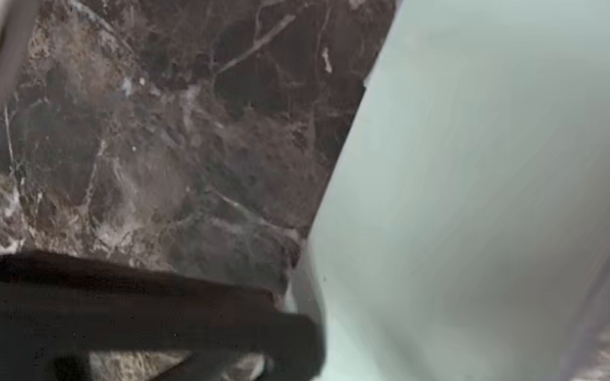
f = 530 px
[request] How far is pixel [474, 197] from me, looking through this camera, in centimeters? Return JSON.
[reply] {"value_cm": 12.0}
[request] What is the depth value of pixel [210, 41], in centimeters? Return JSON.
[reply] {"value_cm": 23.7}
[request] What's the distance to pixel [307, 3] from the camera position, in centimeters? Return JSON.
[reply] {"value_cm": 20.5}
